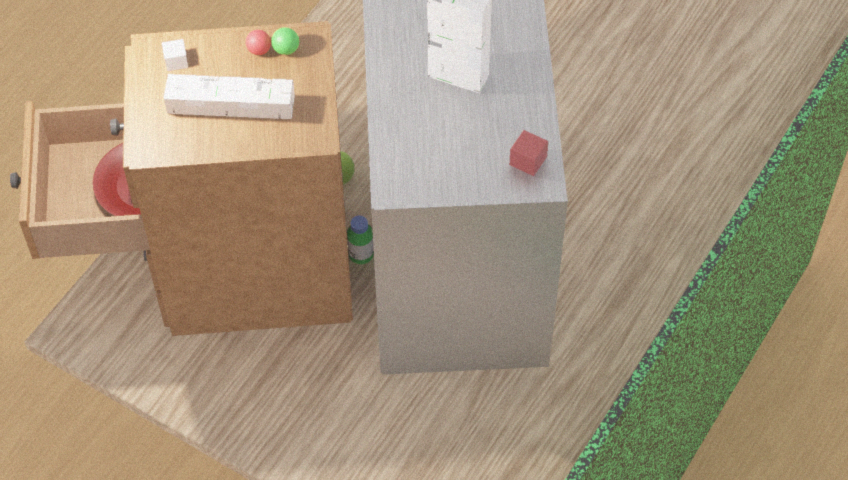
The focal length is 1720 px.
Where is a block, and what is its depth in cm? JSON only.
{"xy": [175, 55], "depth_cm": 265.3}
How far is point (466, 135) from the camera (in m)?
2.602
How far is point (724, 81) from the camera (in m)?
3.293
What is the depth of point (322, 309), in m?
2.957
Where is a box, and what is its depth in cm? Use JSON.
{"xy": [229, 96], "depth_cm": 260.1}
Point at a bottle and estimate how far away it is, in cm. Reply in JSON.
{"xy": [360, 240], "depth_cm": 300.8}
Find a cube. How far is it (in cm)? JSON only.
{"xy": [528, 152], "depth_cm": 253.2}
